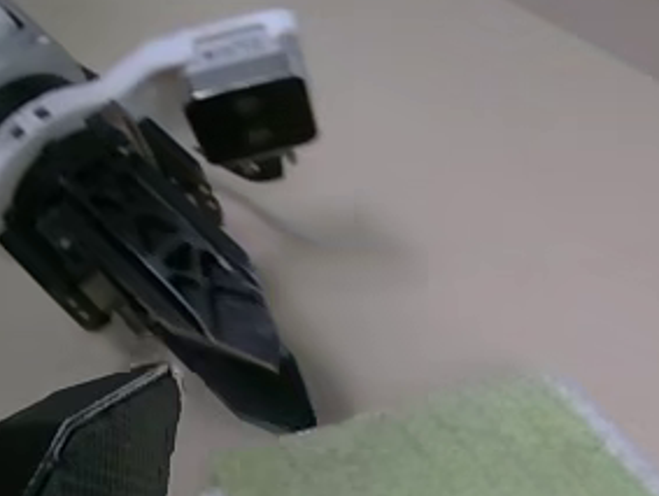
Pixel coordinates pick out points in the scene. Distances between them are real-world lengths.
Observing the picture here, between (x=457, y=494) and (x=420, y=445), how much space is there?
0.075ft

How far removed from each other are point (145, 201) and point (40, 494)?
0.684ft

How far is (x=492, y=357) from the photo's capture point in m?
0.34

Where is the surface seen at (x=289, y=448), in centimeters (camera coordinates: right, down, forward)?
(-1.2, 6.3, 28.9)

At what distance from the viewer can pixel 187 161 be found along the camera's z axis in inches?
12.67

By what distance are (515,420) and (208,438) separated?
0.10 metres

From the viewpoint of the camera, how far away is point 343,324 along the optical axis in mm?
350

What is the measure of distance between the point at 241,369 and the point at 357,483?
2.10 inches

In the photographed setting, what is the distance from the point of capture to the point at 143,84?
11.48 inches

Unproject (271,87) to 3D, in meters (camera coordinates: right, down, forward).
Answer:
(-0.017, -0.049, 0.294)

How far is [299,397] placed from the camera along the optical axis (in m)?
0.27

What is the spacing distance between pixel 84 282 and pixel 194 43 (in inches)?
3.17

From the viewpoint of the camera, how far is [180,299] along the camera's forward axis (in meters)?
0.26

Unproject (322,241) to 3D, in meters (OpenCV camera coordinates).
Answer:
(-0.002, -0.002, 0.406)

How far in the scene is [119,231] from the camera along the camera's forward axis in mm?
266

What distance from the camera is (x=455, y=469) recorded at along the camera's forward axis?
0.932 ft

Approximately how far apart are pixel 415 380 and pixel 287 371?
72 millimetres

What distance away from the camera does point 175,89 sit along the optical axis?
0.29m
